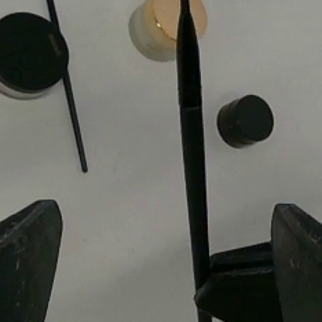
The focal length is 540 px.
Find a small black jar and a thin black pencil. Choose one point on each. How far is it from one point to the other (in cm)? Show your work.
Small black jar: at (245, 120), depth ≈ 49.1 cm
Thin black pencil: at (66, 77), depth ≈ 43.7 cm
Gap in the image plane ≈ 15.4 cm
Depth gap = 49.1 − 43.7 = 5.4 cm
Total distance = √(gap in the image plane² + depth gap²) = √(15.4² + 5.4²) = 16.3 cm
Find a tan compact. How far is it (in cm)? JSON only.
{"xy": [167, 22], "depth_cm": 44.7}
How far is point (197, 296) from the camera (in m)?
0.172
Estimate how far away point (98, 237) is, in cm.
42.6
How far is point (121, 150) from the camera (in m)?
0.453
